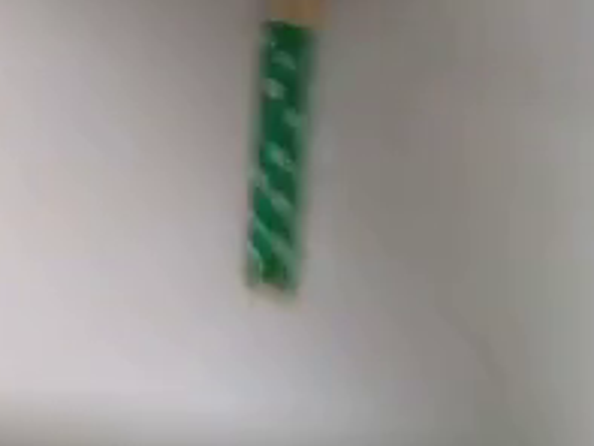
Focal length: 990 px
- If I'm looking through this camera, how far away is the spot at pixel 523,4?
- 11.0 inches
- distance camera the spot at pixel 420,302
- 11.2 inches
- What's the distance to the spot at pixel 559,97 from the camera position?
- 11.0 inches
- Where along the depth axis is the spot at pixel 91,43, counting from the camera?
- 10.8 inches
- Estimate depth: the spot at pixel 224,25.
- 10.9 inches
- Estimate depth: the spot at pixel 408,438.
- 11.3 inches
